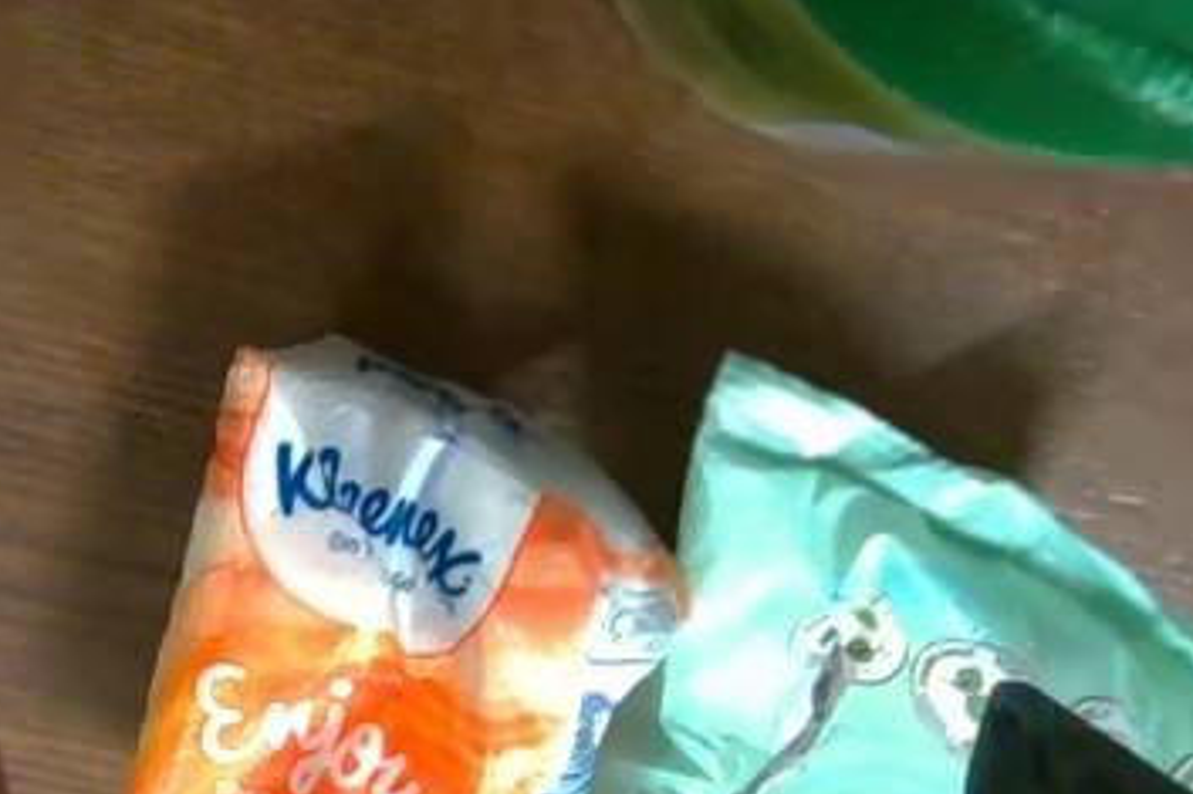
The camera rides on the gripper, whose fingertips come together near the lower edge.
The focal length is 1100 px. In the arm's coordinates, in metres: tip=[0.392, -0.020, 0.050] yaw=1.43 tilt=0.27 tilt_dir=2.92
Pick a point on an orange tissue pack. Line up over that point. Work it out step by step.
Orange tissue pack: at (376, 674)
Where the gripper would land: (446, 640)
Offset right in the picture ≈ -0.008 m
Offset up in the picture ≈ -0.005 m
Picture right, in the arm's axes = (cos(yaw), sin(yaw)) = (cos(1.43), sin(1.43)) = (0.140, 0.990)
Picture up, in the arm's axes = (-sin(yaw), cos(yaw)) = (-0.990, 0.140)
Move = offset right * picture right + offset up * picture up = -0.008 * (0.140, 0.990) + (-0.005) * (-0.990, 0.140) = (0.004, -0.009) m
New position = tip + move = (0.392, -0.020) + (0.004, -0.009) = (0.396, -0.029) m
Distance to move = sqrt(0.004^2 + (-0.009)^2) = 0.010 m
Already lined up (within 0.02 m)? 0.010 < 0.02, so yes
